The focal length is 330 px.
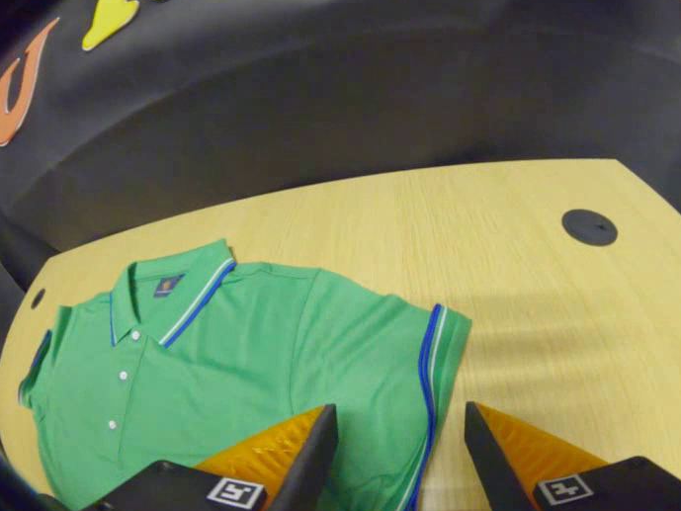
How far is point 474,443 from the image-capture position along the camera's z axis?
10.7 cm

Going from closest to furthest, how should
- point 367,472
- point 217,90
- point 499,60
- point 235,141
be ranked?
1. point 367,472
2. point 499,60
3. point 217,90
4. point 235,141

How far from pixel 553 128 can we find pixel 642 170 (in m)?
0.191

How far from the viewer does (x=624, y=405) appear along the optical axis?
10.1 centimetres

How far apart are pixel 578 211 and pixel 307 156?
30.0 centimetres

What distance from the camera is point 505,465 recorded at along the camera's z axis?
0.071 metres

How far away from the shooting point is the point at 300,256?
280 millimetres

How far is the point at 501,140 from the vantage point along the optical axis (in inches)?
12.48

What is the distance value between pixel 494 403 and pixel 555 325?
0.071 metres

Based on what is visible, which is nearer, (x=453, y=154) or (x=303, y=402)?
(x=303, y=402)

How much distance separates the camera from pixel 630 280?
0.161 m

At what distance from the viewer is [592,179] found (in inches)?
10.60

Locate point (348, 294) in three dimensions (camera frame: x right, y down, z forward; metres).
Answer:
(0.005, 0.032, 0.232)

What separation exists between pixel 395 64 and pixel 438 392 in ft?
1.058

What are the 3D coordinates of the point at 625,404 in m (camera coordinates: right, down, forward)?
(0.152, 0.093, 0.101)

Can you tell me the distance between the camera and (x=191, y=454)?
0.144m

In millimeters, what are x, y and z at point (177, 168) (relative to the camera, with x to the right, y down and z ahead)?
(-220, -130, 366)

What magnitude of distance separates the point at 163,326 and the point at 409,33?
0.383 meters

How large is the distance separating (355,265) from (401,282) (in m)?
0.044

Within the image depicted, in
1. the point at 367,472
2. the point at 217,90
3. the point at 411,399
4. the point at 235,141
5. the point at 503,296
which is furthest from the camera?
the point at 235,141

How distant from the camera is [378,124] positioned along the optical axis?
0.318 meters

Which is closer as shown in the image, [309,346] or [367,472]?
[367,472]

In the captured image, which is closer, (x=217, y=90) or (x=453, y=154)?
(x=217, y=90)
